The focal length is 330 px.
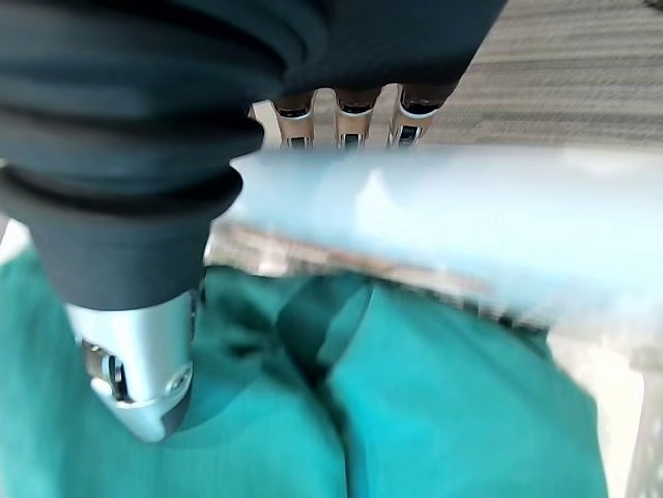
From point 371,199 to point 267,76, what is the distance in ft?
0.193

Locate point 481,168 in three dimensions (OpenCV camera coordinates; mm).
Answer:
(49, -28, 97)

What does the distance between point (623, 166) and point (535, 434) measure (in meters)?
0.099

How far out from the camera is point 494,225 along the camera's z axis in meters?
0.095

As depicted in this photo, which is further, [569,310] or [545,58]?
[545,58]

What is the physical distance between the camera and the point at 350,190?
4.28 inches

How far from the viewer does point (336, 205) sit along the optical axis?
0.112m

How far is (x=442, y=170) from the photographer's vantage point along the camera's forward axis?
3.89 inches

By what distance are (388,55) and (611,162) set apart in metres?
0.069

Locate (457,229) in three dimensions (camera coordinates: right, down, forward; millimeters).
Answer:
(43, -10, 99)

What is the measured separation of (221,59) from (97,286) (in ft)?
0.148

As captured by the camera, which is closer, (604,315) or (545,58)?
(604,315)

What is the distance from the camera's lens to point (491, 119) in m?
0.619

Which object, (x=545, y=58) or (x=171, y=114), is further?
(x=545, y=58)

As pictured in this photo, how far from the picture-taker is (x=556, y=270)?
0.096 m

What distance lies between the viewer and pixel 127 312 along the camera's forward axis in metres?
0.068

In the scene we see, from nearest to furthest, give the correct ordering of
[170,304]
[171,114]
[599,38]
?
1. [171,114]
2. [170,304]
3. [599,38]

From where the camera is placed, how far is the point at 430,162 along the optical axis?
10.2cm

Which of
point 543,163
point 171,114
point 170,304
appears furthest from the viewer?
point 543,163

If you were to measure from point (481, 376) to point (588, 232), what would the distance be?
0.234ft

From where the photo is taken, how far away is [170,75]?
42mm

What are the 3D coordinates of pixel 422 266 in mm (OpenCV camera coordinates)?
(37, 0, 115)
